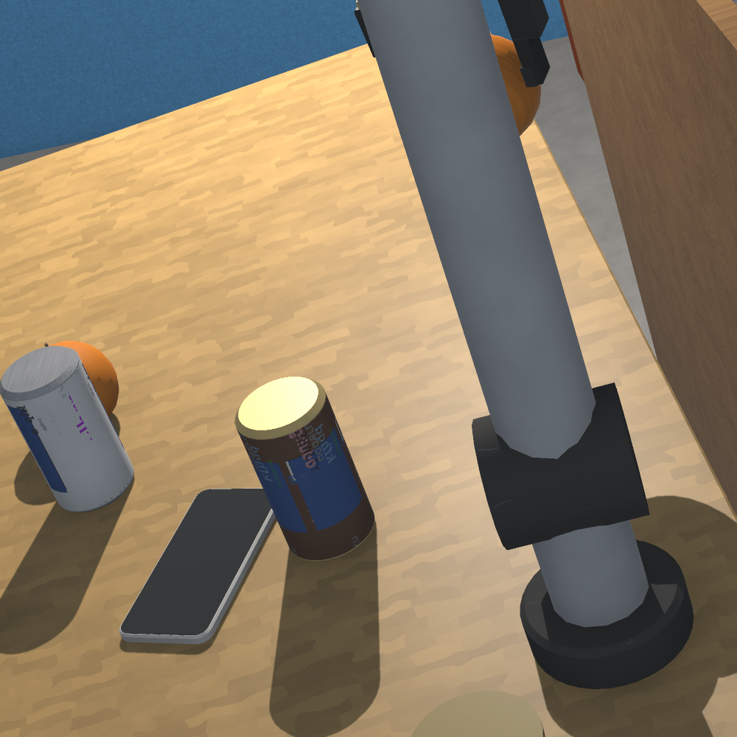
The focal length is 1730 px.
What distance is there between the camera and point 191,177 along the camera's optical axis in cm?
179.8

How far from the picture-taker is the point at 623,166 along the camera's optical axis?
1.918 metres

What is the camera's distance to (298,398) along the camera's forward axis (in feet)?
3.889

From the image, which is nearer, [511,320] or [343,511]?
[511,320]

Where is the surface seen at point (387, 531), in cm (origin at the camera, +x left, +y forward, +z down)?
(-1.3, 123.8, 11.6)

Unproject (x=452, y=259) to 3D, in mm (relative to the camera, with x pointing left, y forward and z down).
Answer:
(-45, 930, -59)

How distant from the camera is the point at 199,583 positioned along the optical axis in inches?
48.91

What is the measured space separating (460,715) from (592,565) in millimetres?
132

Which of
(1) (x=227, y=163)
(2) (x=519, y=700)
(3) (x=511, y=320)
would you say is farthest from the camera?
(1) (x=227, y=163)

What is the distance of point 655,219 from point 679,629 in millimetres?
817

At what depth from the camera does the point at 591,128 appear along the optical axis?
3518 millimetres

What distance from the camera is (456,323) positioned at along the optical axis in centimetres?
142.7

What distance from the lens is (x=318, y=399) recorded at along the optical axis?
1179 mm

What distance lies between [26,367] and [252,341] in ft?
0.771

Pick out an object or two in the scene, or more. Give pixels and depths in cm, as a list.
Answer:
- can [66, 428]: 132.2 cm

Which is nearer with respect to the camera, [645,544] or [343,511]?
[645,544]

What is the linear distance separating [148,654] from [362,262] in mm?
477

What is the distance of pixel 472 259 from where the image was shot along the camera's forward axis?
36.32 inches
